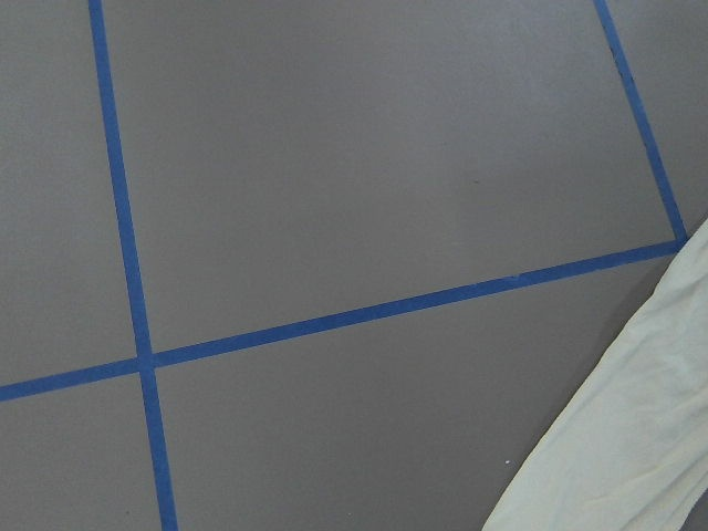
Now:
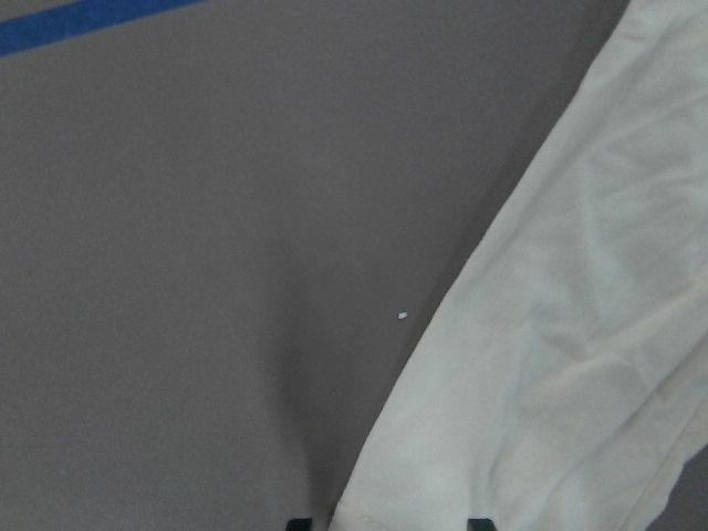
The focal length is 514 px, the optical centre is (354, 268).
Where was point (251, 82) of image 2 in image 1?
[447, 345]
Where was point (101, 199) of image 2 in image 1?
[380, 391]
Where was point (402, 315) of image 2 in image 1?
[507, 462]
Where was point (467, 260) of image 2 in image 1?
[540, 438]
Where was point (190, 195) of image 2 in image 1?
[417, 393]
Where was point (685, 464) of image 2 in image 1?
out of view
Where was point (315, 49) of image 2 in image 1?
[476, 332]
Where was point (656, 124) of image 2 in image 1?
[639, 381]
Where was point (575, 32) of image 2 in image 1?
[600, 332]
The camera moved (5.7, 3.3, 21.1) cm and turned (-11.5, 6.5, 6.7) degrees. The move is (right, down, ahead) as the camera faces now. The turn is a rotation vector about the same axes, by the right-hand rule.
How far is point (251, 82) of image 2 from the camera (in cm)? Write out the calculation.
In image 1: (447, 345)
Lens distortion: small
Without the rotation = (447, 345) rotated by (11.5, -6.5, -6.7) degrees = (389, 233)
Parallax in y = 233 − 82 = 151 px
Pixels from centre = 233 − 268 = -35 px
Depth = (focal length × move down − pixels from centre × move ahead) ÷ parallax = (514 × 3.3 − (-35) × 21.1) ÷ 151 = (1696.2 − (-738.5)) ÷ 151 = 2434.7 ÷ 151 = 16.1 cm
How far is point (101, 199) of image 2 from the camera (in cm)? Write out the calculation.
In image 1: (380, 391)
Lens distortion: small
Without the rotation = (380, 391) rotated by (11.5, -6.5, -6.7) degrees = (330, 285)
Parallax in x = 330 − 101 = 229 px
Pixels from centre = 330 − 354 = -24 px
Depth = (focal length × move right − pixels from centre × move ahead) ÷ parallax = (514 × 5.7 − (-24) × 21.1) ÷ 229 = (2929.8 − (-506.4)) ÷ 229 = 3436.2 ÷ 229 = 15.0 cm
